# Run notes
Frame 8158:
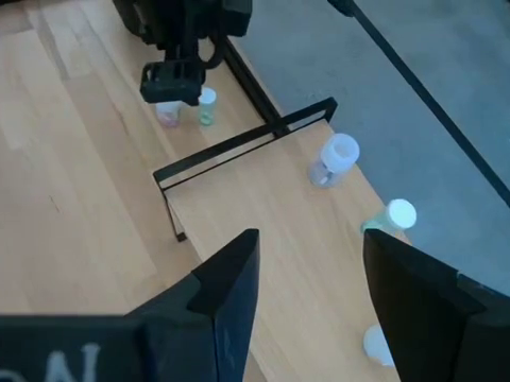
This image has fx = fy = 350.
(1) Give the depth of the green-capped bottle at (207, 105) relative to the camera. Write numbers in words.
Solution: Nineteen inches.
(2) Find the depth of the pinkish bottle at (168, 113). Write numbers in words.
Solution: Nineteen inches.
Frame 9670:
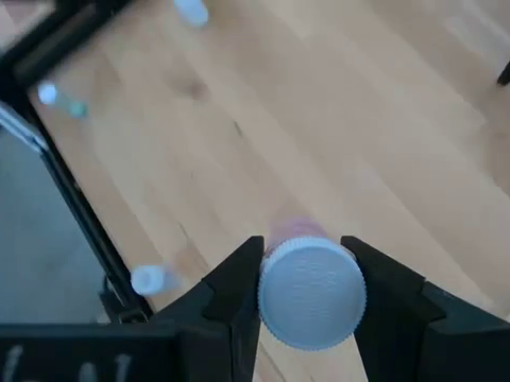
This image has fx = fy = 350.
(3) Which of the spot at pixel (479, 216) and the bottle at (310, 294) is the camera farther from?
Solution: The spot at pixel (479, 216).
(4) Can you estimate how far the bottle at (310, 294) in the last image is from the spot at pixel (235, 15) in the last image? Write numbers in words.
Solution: Twenty inches.
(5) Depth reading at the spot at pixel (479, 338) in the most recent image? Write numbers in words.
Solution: Two inches.
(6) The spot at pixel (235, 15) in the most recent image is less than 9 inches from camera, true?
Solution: No.
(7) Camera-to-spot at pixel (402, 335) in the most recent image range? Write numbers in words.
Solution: Three inches.
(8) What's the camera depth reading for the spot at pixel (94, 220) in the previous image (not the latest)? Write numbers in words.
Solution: Eighteen inches.
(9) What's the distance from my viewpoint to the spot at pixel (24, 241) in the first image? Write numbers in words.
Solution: Seventeen inches.
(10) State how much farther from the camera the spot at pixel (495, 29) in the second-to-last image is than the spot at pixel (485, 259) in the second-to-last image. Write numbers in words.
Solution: Twenty-three inches.
